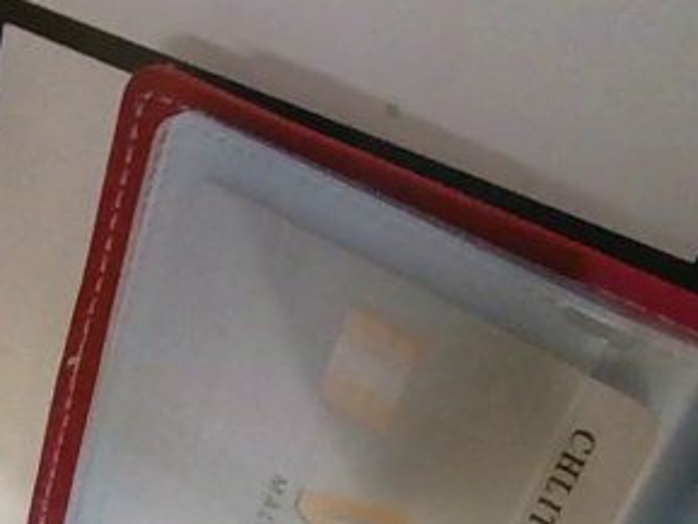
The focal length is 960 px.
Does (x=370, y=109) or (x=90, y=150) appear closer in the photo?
(x=370, y=109)

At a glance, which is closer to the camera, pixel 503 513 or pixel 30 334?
pixel 503 513

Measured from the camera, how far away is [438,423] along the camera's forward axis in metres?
0.094

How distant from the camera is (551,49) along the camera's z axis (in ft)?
0.313

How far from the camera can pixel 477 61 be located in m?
0.099

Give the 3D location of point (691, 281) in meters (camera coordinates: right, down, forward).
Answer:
(0.032, 0.002, 0.091)

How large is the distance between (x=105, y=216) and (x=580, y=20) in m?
0.065

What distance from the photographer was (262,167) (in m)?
0.101

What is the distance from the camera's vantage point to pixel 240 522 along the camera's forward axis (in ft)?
0.354

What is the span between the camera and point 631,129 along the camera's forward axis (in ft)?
0.304

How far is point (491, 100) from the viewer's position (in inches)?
3.90

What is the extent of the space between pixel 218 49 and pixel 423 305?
43mm

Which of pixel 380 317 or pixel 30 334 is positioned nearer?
pixel 380 317

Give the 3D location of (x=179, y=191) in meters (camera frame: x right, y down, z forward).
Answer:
(-0.019, -0.008, 0.109)

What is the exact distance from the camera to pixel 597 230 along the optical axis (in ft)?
0.312

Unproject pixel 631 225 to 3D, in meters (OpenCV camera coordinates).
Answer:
(0.027, -0.003, 0.094)

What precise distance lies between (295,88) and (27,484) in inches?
3.01

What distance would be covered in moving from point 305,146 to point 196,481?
4.1 cm

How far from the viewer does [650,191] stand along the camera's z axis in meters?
0.092
